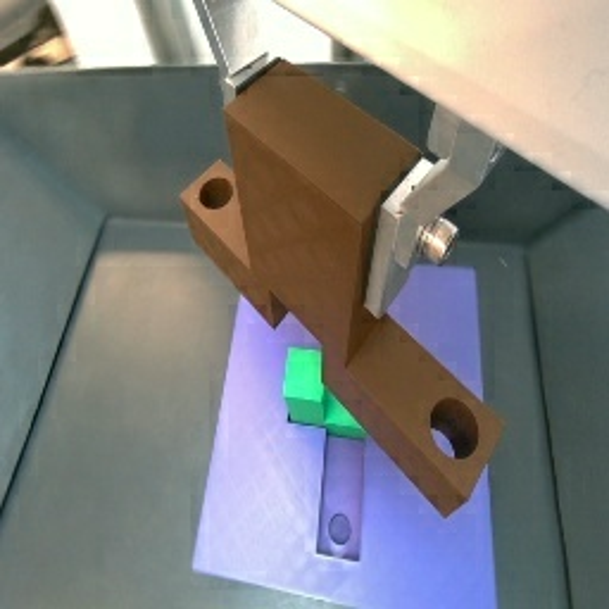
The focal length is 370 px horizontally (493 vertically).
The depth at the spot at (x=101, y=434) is 40cm.
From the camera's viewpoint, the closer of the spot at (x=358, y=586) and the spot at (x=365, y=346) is the spot at (x=365, y=346).
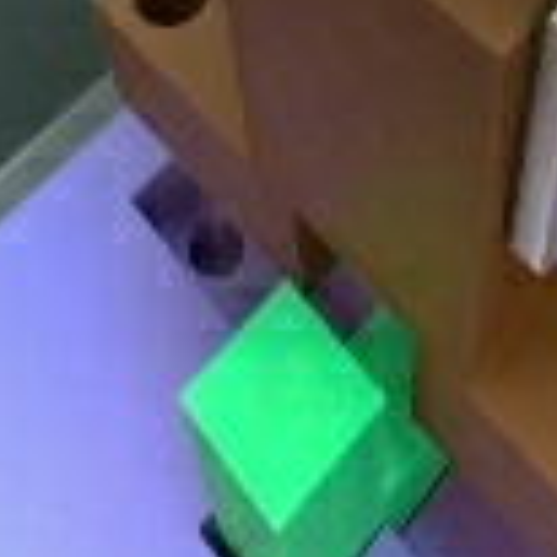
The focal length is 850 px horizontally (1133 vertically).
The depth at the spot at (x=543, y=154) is 12cm.
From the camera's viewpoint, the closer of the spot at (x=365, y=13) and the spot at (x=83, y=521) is the spot at (x=365, y=13).
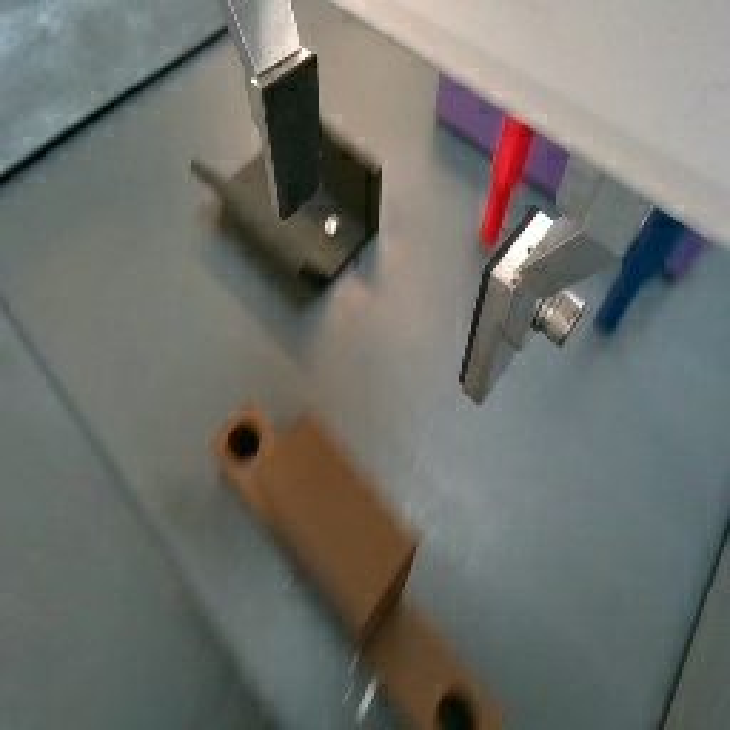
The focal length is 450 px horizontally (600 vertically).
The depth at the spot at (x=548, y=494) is 27cm.
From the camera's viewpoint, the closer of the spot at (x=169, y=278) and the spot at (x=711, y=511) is the spot at (x=711, y=511).
